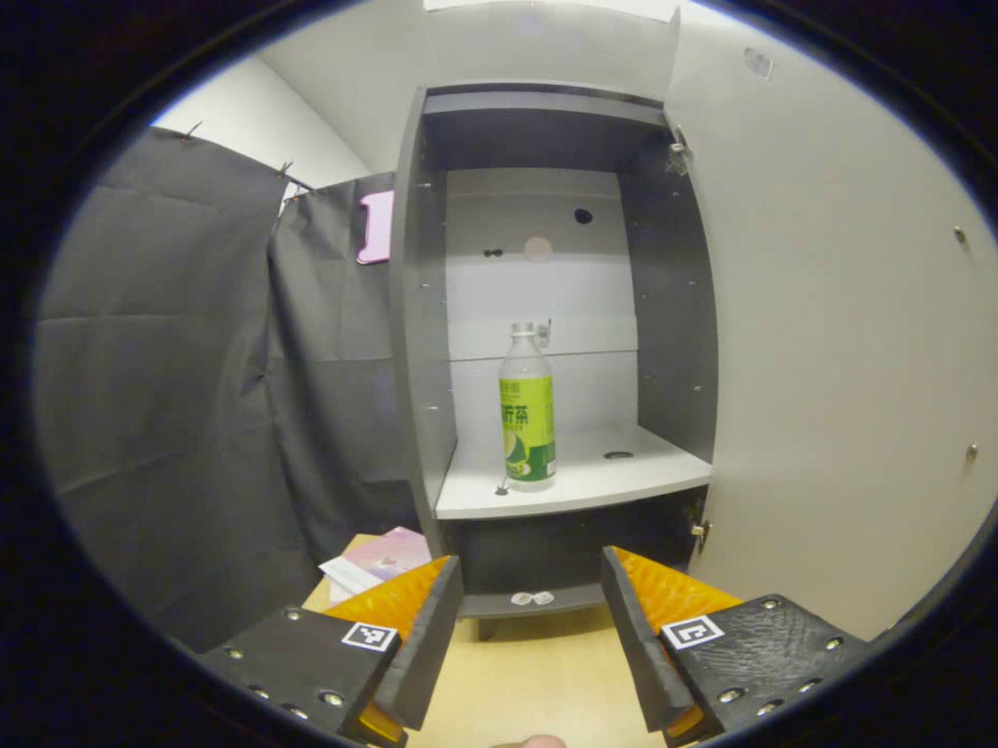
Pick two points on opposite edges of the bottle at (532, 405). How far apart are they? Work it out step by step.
Actual size ≈ 6.0 cm
Edges: (501, 407), (553, 405)
Size in pixels = √((553 - 501)² + (407 - 405)²) = 52 px
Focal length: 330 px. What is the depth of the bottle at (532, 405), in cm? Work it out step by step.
Distance from the camera = focal length × actual size / size in pixels = 330 × 6.0 / 52 = 38.1 cm
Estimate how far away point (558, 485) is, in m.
0.40
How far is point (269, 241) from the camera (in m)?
0.83
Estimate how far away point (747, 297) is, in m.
0.30
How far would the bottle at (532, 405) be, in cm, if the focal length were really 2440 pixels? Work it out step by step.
Distance from the camera = focal length × actual size / size in pixels = 2440 × 6.0 / 52 = 281.5 cm
